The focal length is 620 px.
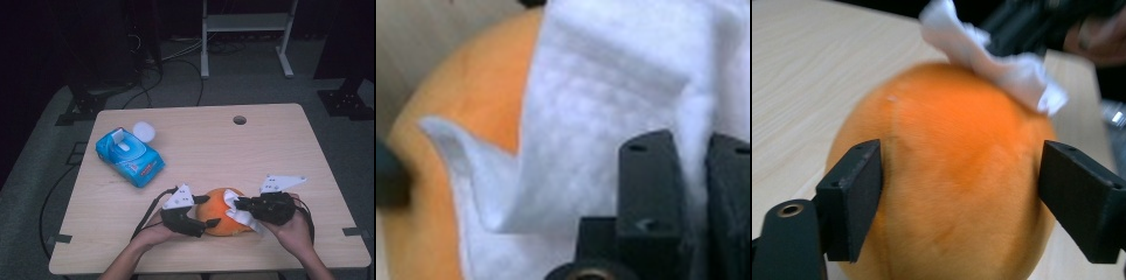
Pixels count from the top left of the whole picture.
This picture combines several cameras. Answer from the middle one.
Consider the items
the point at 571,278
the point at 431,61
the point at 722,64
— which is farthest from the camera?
the point at 431,61

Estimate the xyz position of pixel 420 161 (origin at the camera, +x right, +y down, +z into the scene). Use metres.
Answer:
(-0.029, 0.004, 0.131)

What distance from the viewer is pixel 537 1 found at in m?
0.177

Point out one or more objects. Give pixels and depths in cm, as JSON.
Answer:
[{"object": "white wipe", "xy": [648, 101], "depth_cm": 12.2}]

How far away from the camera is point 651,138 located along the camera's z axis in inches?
4.04

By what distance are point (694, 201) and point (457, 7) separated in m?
0.242

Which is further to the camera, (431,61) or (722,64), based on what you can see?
(431,61)

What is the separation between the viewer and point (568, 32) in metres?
0.128

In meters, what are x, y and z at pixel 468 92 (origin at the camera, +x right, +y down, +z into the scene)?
(-0.020, -0.010, 0.137)

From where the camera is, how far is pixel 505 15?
0.988ft

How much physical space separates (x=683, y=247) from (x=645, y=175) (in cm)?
1.5

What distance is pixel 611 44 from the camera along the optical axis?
0.406 feet

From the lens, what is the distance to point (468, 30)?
0.300m

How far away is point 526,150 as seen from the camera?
0.368ft

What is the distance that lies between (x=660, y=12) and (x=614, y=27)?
1.2 cm

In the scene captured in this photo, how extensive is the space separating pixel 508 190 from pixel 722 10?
0.064 metres

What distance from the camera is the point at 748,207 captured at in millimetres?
77
